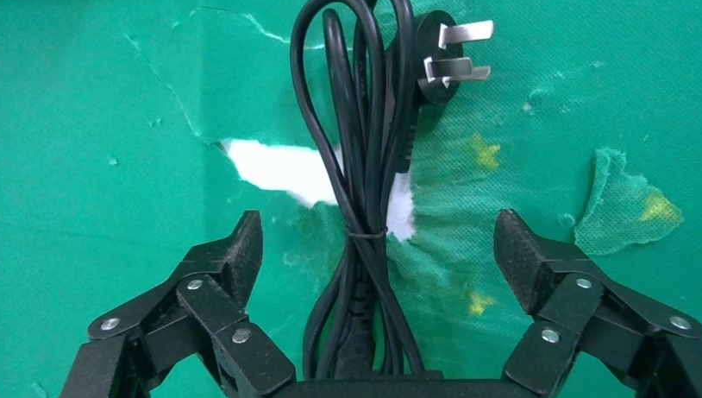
Query: camera to pixel 63,318 distance pls
Tell me briefly.
Result: Maybe 28.7 cm.
Query: Relative to the camera, is pixel 204,91 nearer than pixel 608,71?
Result: No.
Query: farther from camera: pixel 568,14 or pixel 180,86? Tell me briefly.
Result: Farther: pixel 180,86
Query: Is the distance from the camera to pixel 427,22 greater than the distance to pixel 37,87?
Result: No.
Query: how far between pixel 427,22 and pixel 568,14
Tell me briefly.
Result: That's roughly 7.3 cm.
